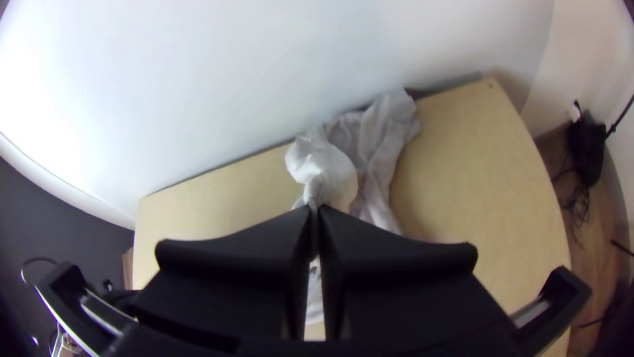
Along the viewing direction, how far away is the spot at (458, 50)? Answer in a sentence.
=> Seen from the camera, the spot at (458, 50) lies at a depth of 13.5 inches.
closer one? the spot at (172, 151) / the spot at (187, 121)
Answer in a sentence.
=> Of the spot at (187, 121) and the spot at (172, 151), the one nearer the lens is the spot at (187, 121).
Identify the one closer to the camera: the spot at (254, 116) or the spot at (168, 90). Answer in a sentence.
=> Of the spot at (254, 116) and the spot at (168, 90), nearest the camera position is the spot at (168, 90).
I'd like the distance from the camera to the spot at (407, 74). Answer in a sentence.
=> The spot at (407, 74) sits 15.6 inches from the camera.
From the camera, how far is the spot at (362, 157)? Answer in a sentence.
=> From the viewpoint of this photo, the spot at (362, 157) is 15.2 inches away.
